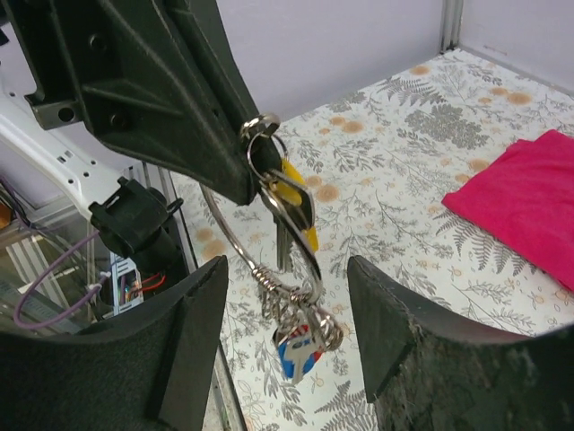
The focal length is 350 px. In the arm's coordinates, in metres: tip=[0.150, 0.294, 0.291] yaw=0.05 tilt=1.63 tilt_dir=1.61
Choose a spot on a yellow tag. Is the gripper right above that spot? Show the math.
Yellow tag: at (288, 193)
Where the gripper would land: (288, 263)
Gap right in the picture ≈ 0.008 m
Gap up in the picture ≈ 0.003 m
Picture right, in the arm's axes = (cos(yaw), sin(yaw)) = (cos(0.05), sin(0.05)) = (0.999, 0.050)
Picture up, in the arm's axes = (-sin(yaw), cos(yaw)) = (-0.050, 0.999)
Move = gap right × picture right + gap up × picture up = 0.008 × (0.999, 0.050) + 0.003 × (-0.050, 0.999) = (0.008, 0.003) m
Target = tip + move = (0.150, 0.294) + (0.008, 0.003) = (0.158, 0.297) m
Distance to move = √(0.008² + 0.003²) = 0.009 m
Lined up (within 0.02 m)? 0.009 < 0.02, so yes
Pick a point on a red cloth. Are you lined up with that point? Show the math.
Red cloth: at (518, 199)
Where the gripper would land: (288, 263)
Gap right in the picture ≈ 0.254 m
Gap up in the picture ≈ 0.251 m
Picture right, in the arm's axes = (cos(yaw), sin(yaw)) = (cos(0.05), sin(0.05)) = (0.999, 0.050)
Picture up, in the arm's axes = (-sin(yaw), cos(yaw)) = (-0.050, 0.999)
Move = gap right × picture right + gap up × picture up = 0.254 × (0.999, 0.050) + 0.251 × (-0.050, 0.999) = (0.241, 0.263) m
Target = tip + move = (0.150, 0.294) + (0.241, 0.263) = (0.391, 0.557) m
Distance to move = √(0.241² + 0.263²) = 0.357 m
Lined up (within 0.02 m)? 0.357 ≥ 0.02, so no
